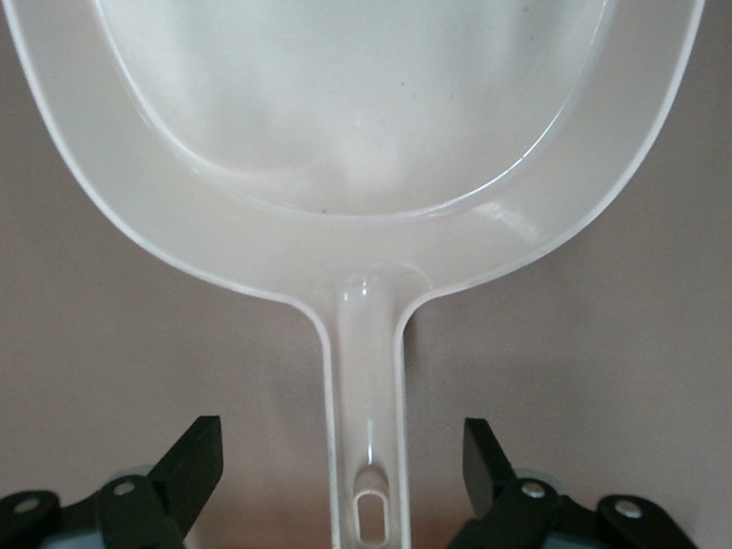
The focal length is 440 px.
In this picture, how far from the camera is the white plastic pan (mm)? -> Roughly 197 mm
